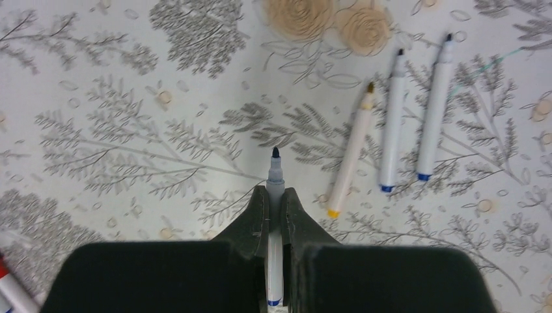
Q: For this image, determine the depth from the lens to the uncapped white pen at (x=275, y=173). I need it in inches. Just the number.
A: 5.3
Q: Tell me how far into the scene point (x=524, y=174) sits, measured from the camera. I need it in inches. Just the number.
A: 7.2
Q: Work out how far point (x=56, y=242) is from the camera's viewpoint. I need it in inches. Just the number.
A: 8.3
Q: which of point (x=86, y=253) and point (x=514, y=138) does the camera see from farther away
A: point (x=514, y=138)
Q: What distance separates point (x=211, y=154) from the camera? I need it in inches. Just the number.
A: 7.4
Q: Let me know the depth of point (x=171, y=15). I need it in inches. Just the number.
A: 6.7
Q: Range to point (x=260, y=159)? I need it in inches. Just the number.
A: 7.4
